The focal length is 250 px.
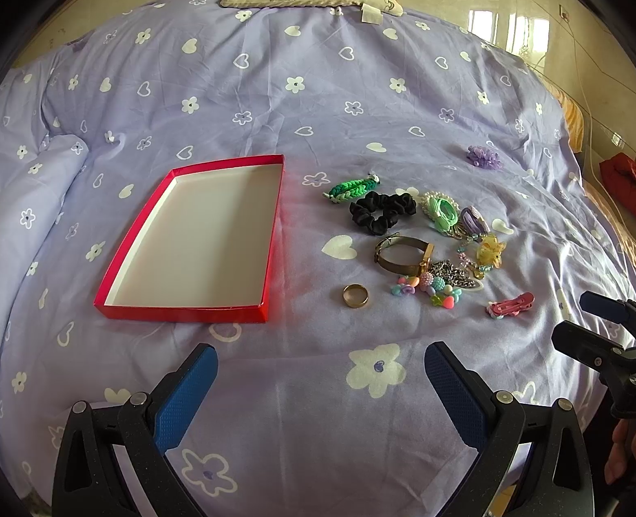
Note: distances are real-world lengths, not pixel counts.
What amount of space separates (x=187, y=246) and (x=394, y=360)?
0.268 metres

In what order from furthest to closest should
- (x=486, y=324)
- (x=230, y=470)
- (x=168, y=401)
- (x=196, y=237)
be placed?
1. (x=196, y=237)
2. (x=486, y=324)
3. (x=230, y=470)
4. (x=168, y=401)

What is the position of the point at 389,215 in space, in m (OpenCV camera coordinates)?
(0.082, -0.050, 0.278)

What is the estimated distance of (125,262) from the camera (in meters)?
0.262

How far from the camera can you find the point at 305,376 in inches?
6.14

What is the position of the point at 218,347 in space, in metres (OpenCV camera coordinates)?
(-0.089, 0.077, 0.201)

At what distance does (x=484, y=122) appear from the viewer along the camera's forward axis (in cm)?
48.8

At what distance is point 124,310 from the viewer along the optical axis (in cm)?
20.1

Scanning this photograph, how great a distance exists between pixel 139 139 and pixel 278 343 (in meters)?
0.589

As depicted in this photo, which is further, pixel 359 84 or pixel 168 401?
pixel 359 84

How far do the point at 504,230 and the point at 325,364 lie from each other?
312mm

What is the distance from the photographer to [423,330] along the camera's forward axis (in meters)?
0.190

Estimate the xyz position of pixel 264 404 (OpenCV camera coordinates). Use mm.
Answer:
(-36, 97, 146)

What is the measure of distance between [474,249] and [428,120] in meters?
0.411

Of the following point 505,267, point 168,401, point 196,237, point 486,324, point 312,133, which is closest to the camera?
point 168,401

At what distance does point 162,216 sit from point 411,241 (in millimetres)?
354

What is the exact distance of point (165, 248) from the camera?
0.287 metres

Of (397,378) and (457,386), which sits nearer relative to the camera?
(457,386)

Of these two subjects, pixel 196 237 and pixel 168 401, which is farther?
pixel 196 237

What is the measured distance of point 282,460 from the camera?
11.9 centimetres

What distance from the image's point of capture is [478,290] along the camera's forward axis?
21.8 centimetres

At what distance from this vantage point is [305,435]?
0.422ft

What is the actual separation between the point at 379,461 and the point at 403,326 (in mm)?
111
